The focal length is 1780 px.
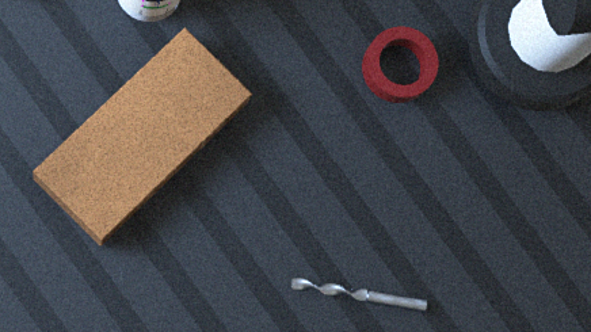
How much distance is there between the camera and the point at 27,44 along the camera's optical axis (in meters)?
1.169

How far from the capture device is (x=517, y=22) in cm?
115.9

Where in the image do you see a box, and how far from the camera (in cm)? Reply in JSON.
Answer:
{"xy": [141, 136], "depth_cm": 113.8}

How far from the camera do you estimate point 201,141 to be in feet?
3.749

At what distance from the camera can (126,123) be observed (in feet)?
3.733

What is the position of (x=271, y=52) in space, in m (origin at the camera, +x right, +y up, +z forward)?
(-0.016, 0.076, 1.191)

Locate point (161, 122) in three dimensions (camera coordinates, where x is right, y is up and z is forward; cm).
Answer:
(-8.6, 2.8, 114.1)

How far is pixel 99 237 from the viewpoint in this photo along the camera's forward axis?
44.24 inches

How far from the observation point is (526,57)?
116.8 centimetres

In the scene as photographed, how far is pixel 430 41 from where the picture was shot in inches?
46.76

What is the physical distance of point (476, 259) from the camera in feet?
3.891
